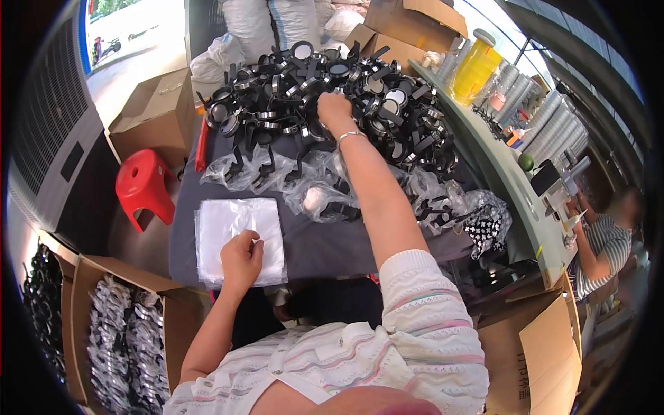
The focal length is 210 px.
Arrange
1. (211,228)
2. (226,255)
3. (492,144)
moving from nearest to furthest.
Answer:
(226,255) → (211,228) → (492,144)

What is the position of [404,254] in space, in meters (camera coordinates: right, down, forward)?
(0.080, 0.058, 0.223)

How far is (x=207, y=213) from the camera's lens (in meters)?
0.40

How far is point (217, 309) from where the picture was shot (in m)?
0.30

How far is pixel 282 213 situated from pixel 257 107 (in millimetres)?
312

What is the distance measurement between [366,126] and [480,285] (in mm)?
961

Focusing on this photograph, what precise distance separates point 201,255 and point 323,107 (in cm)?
39.9

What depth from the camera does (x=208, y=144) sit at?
0.52 meters

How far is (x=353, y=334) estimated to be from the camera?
0.22 meters

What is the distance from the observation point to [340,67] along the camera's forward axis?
54.3cm

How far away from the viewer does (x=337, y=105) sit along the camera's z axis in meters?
0.42

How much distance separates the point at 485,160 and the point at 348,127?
0.54 m

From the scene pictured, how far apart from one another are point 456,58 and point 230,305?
3.926 ft

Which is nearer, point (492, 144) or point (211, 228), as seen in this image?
point (211, 228)

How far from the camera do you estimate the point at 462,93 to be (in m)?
0.65

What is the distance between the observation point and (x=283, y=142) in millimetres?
600

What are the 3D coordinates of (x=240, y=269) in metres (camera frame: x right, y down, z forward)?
(-0.158, 0.113, 0.326)

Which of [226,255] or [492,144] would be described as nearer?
[226,255]

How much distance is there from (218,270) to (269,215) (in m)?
0.16

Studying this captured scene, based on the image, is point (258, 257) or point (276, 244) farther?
point (276, 244)

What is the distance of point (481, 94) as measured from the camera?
632 mm

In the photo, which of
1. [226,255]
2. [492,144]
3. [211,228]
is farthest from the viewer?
[492,144]

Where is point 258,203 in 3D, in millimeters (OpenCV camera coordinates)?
(-165, 0, 456)
